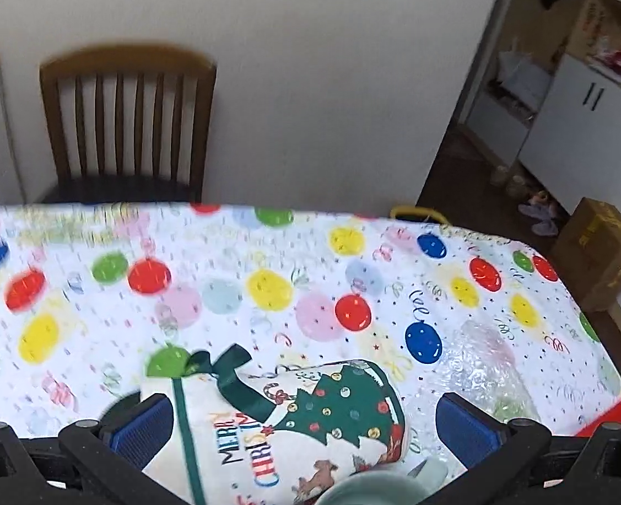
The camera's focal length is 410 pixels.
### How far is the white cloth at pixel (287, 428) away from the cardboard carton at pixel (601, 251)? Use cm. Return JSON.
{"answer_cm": 183.1}

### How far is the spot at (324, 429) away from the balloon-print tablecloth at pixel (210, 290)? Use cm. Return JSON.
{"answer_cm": 18.8}

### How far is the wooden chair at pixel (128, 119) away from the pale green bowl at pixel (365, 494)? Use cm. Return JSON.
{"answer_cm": 102.8}

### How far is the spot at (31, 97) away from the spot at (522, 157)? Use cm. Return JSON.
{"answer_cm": 254.7}

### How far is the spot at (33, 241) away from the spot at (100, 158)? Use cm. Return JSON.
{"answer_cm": 71.5}

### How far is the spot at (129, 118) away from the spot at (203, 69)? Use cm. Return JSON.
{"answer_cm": 26.4}

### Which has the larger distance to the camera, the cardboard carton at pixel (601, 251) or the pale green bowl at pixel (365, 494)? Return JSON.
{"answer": "cardboard carton"}

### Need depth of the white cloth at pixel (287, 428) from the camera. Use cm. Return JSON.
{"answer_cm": 22.0}

